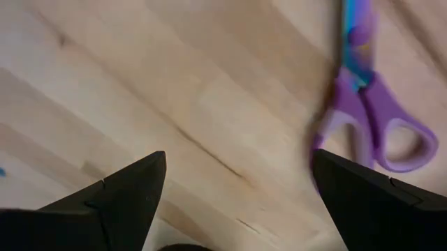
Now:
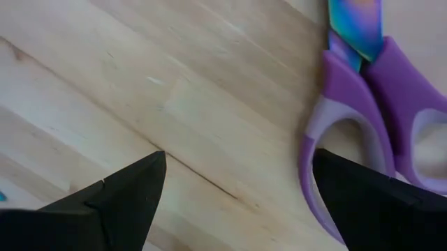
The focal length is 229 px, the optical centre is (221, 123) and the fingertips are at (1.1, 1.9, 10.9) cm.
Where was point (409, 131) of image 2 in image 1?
[384, 131]
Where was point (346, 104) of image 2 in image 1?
[348, 114]
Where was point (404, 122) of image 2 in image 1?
[381, 125]
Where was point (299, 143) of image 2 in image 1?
[309, 140]
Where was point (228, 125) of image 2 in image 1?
[247, 119]
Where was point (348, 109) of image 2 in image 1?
[349, 117]
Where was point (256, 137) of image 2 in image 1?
[268, 131]
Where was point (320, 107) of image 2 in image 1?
[330, 115]
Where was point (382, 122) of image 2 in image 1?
[369, 125]
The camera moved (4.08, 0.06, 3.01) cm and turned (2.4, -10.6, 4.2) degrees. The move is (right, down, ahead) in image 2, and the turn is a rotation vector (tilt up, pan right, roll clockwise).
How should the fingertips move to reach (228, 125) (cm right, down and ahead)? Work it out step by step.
Match in image 1: (247, 119)
Lens distortion: small
Corrected for the turn = (247, 119) rotated by (-2.4, 10.6, -4.2) degrees = (291, 125)
Shift in x = 291 - 228 = 63 px
Pixels from centre = 291 - 221 = 70 px
Depth = (focal length * move right - pixels from centre * move ahead) / shift = (229 * 4.08 - 70 * 3.01) / 63 = (934.32 - 210.7) / 63 = 723.62 / 63 = 11.5 cm
Right of the camera = (x - centre x) * depth / focal length = (228 - 221) * 11.5 / 229 = 0.4 cm
Down from the camera = (y - centre y) * depth / focal length = (125 - 123) * 11.5 / 229 = 0.1 cm
From the fingertips = (right, down, depth) - fingertips = (0.4, 0.1, 11.5) - (1.1, 1.9, 10.9) = (-0.7, -1.8, 0.6) cm
Between the fingers? maybe
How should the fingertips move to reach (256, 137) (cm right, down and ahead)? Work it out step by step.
Match in image 1: (268, 131)
Lens distortion: small
Corrected for the turn = (268, 131) rotated by (-2.4, 10.6, -4.2) degrees = (315, 136)
Shift in x = 315 - 256 = 59 px
Pixels from centre = 315 - 221 = 94 px
Depth = (focal length * move right - pixels from centre * move ahead) / shift = (229 * 4.08 - 94 * 3.01) / 59 = (934.32 - 282.94) / 59 = 651.38 / 59 = 11.0 cm
Right of the camera = (x - centre x) * depth / focal length = (256 - 221) * 11.0 / 229 = 1.7 cm
Down from the camera = (y - centre y) * depth / focal length = (137 - 123) * 11.0 / 229 = 0.7 cm
From the fingertips = (right, down, depth) - fingertips = (1.7, 0.7, 11.0) - (1.1, 1.9, 10.9) = (0.6, -1.2, 0.1) cm
Between the fingers? maybe
